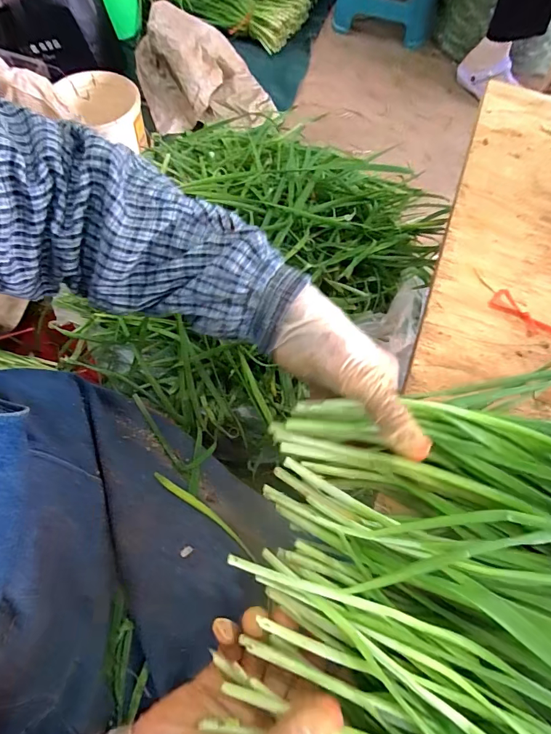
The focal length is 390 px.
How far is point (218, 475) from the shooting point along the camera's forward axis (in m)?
0.366

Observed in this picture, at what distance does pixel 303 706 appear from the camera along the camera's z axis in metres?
0.193

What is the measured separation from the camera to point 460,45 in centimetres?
116.5

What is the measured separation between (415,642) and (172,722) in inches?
5.39

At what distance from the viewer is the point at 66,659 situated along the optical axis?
281 mm

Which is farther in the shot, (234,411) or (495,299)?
(234,411)

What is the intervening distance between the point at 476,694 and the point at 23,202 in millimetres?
363

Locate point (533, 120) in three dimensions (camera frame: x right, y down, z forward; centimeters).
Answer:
(27.5, -26.4, 42.5)

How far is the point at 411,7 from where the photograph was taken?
1204mm

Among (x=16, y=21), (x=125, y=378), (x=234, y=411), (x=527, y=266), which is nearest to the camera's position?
(x=527, y=266)

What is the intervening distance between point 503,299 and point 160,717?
0.379m

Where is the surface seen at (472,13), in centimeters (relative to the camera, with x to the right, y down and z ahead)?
(54.2, -97.8, 109.1)

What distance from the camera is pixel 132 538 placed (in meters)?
0.310

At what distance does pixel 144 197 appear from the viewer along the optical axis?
0.810ft

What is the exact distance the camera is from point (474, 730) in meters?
0.182

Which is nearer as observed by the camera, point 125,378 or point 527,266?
point 527,266

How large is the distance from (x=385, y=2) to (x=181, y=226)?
1399 millimetres

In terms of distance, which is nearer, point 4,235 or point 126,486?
point 4,235

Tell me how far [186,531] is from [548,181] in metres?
0.477

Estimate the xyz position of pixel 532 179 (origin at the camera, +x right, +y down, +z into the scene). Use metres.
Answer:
(0.254, -0.186, 0.394)

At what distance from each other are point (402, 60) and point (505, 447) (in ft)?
4.711

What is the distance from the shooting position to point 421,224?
529mm

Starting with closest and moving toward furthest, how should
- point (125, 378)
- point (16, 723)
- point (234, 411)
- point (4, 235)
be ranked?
point (4, 235) → point (16, 723) → point (234, 411) → point (125, 378)
